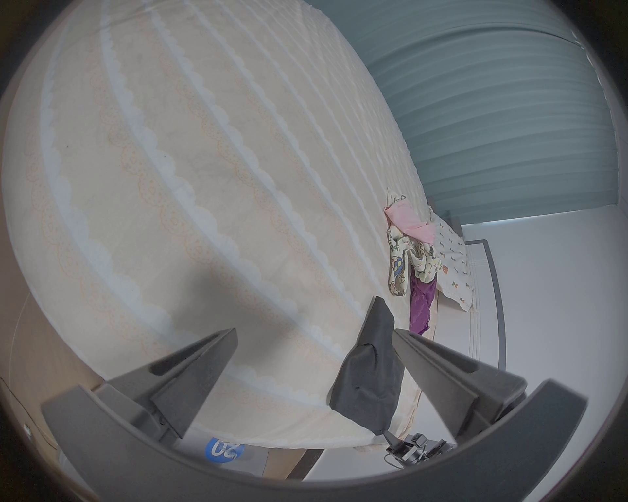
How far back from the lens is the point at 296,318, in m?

0.175 meters

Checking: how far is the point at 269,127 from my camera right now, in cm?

16.9 centimeters

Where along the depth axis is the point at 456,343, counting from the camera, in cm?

68.7 centimeters

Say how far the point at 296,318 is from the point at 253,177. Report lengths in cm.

15.1 centimeters

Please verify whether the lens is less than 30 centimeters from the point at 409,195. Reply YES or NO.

NO

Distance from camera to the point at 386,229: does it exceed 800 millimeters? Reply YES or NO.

NO

